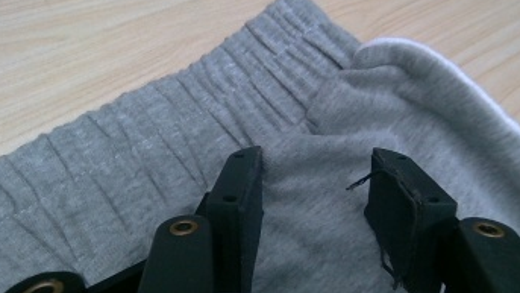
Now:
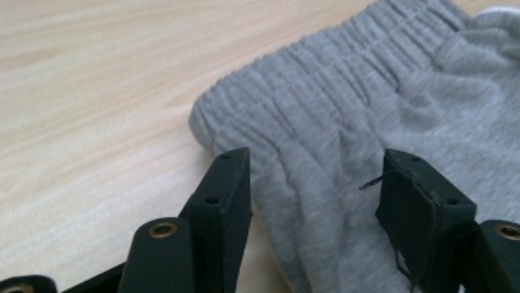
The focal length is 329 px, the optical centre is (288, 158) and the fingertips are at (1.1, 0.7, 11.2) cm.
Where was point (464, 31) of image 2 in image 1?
[346, 70]
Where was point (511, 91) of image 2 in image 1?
[416, 145]
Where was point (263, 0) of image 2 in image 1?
[123, 25]
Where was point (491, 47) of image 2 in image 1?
[384, 89]
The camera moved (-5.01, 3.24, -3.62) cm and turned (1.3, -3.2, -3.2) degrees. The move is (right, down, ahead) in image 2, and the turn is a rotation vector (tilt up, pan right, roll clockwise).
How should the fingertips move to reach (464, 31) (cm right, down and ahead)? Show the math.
Same point in image 1: (346, 70)
Lens distortion: small
With the camera's turn undone = (346, 70) rotated by (-1.3, 3.2, 3.2) degrees = (369, 81)
Parallax in x = 369 − 464 = -95 px
Pixels from centre = 369 − 288 = 81 px
Depth = (focal length × move right − pixels from centre × move ahead) ÷ parallax = (329 × (-5.01) − 81 × (-3.62)) ÷ (-95) = (-1648.29 − (-293.22)) ÷ (-95) = -1355.07 ÷ (-95) = 14.3 cm
Right of the camera ≈ 7.8 cm
Down from the camera ≈ -5.6 cm
Offset = (right, down, depth) − fingertips = (7.8, -5.6, 14.3) − (1.1, 0.7, 11.2) = (6.7, -6.3, 3.1) cm
Between the fingers? no
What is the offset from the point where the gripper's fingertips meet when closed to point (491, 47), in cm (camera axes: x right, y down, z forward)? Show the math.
Same point in image 1: (384, 89)
Lens distortion: small
With the camera's turn undone = (384, 89) rotated by (-1.3, 3.2, 3.2) degrees = (407, 102)
Parallax in x = 407 − 491 = -84 px
Pixels from centre = 407 − 288 = 119 px
Depth = (focal length × move right − pixels from centre × move ahead) ÷ parallax = (329 × (-5.01) − 119 × (-3.62)) ÷ (-84) = (-1648.29 − (-430.78)) ÷ (-84) = -1217.51 ÷ (-84) = 14.5 cm
Right of the camera ≈ 9.1 cm
Down from the camera ≈ -4.9 cm
Offset = (right, down, depth) − fingertips = (9.1, -4.9, 14.5) − (1.1, 0.7, 11.2) = (8.0, -5.6, 3.3) cm
Between the fingers? no
